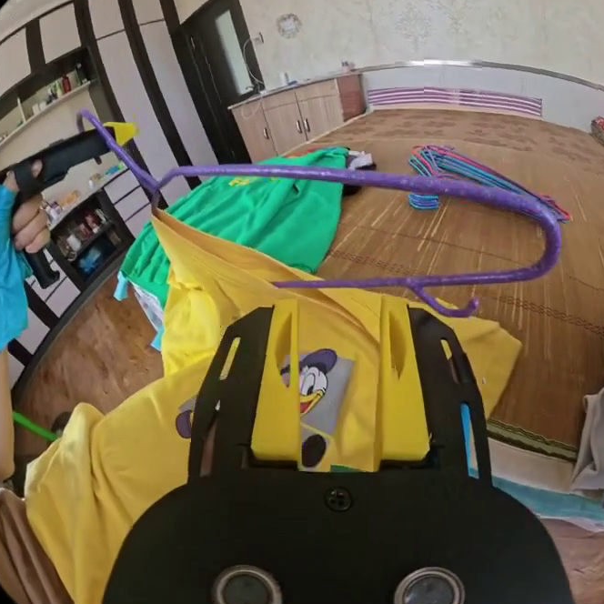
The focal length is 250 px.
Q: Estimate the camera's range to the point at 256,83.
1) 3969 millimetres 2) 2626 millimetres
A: 2
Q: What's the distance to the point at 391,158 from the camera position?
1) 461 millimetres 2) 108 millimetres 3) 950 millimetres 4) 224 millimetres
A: 3
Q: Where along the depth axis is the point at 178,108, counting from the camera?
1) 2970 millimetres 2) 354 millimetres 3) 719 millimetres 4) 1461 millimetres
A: 1
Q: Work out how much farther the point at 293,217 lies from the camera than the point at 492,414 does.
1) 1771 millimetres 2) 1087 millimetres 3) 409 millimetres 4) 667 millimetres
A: 3
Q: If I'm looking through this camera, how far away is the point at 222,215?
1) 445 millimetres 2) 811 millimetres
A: 2
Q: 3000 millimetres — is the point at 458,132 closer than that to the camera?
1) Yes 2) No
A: 1
